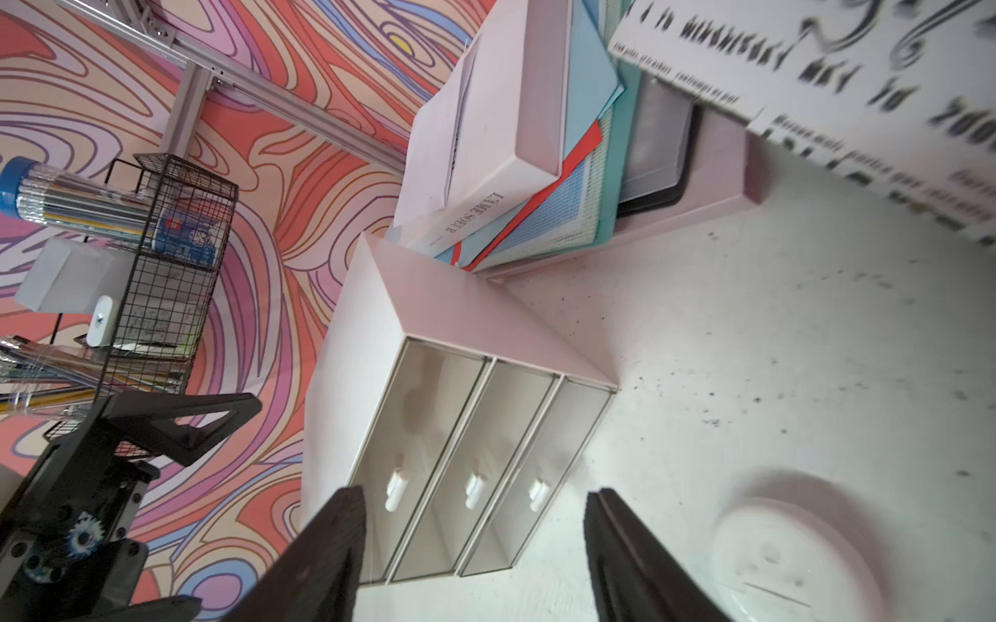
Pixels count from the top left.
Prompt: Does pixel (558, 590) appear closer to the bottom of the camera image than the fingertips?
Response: Yes.

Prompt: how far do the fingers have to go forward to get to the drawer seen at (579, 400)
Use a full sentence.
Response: Depth-wise, along the approach, the drawer seen at (579, 400) lies in front of the fingers by 10.3 cm.

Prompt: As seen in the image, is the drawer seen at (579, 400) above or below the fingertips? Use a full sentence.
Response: In the image, the drawer seen at (579, 400) is above the fingertips.

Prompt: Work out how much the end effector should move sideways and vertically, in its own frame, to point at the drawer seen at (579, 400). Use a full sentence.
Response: To center the drawer seen at (579, 400) on the tool axis, the gripper moves 5.7 cm to the right and 5.1 cm down.

